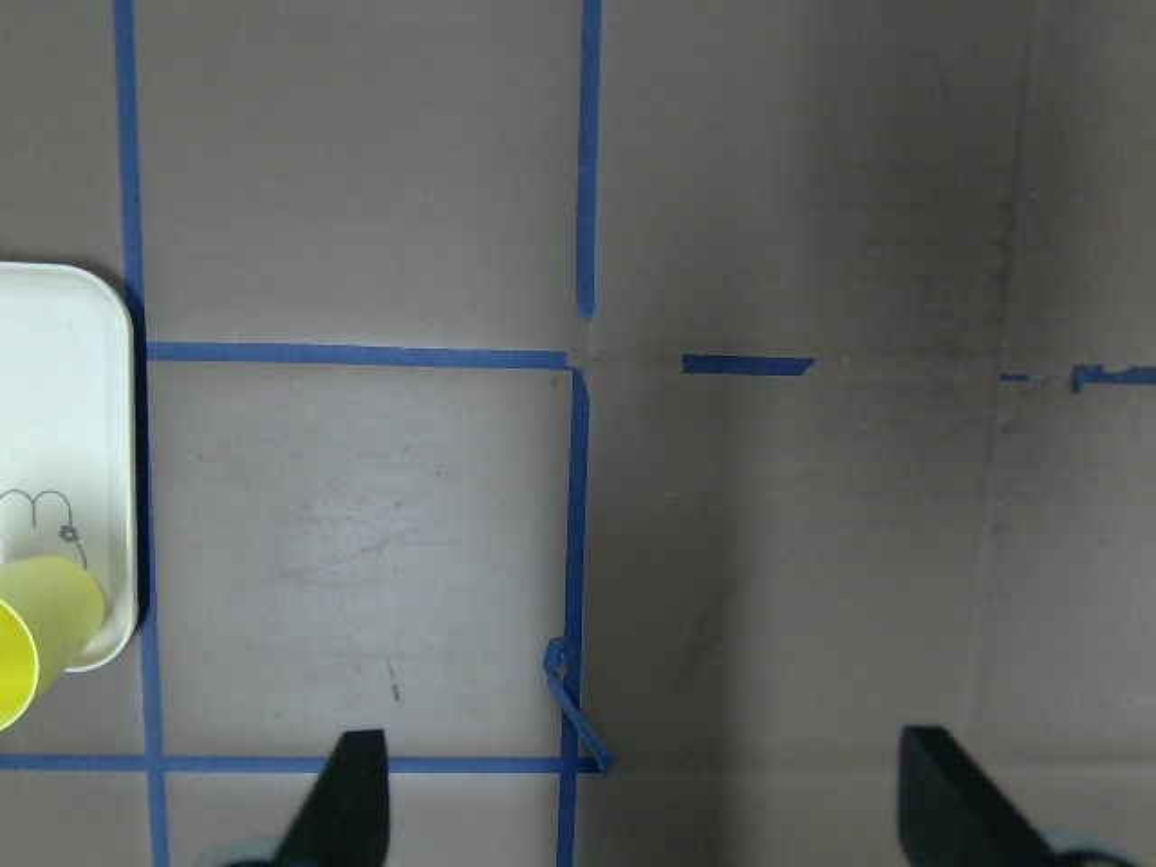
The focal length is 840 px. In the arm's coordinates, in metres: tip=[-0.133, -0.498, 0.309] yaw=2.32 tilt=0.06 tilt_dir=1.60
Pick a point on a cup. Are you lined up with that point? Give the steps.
Cup: at (49, 600)
Going straight down, the gripper lands at: (581, 460)
Error right in the picture: about -0.267 m
Error up in the picture: about -0.056 m
Picture right, in the arm's axes = (cos(yaw), sin(yaw)) = (cos(2.32), sin(2.32)) = (-0.681, 0.732)
Picture up, in the arm's axes = (-sin(yaw), cos(yaw)) = (-0.732, -0.681)
Move = error right * picture right + error up * picture up = -0.267 * (-0.681, 0.732) + (-0.056) * (-0.732, -0.681) = (0.223, -0.157) m
Goal = tip + move = (-0.133, -0.498) + (0.223, -0.157) = (0.090, -0.655) m
Distance to move = sqrt(0.223^2 + (-0.157)^2) = 0.273 m
Lined up (within 0.02 m)? 0.273 >= 0.02, so no
